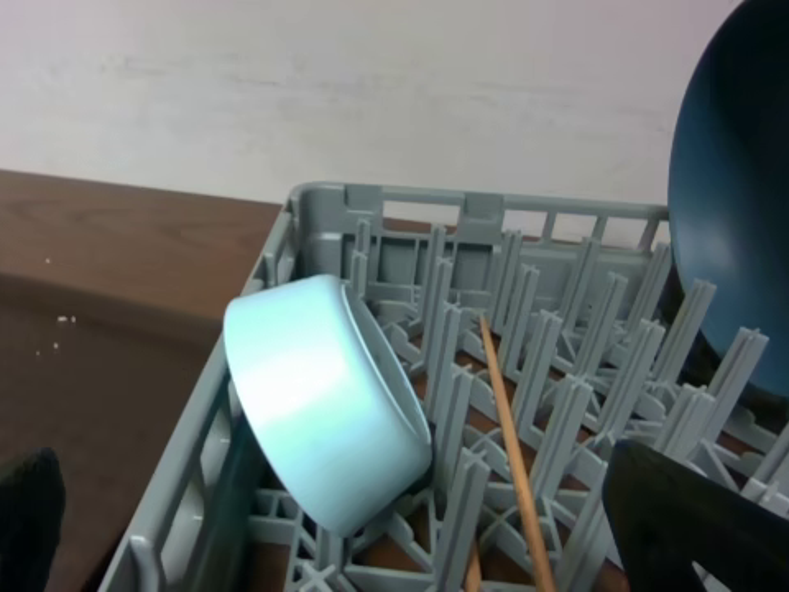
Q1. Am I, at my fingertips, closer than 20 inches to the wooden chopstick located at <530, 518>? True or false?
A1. True.

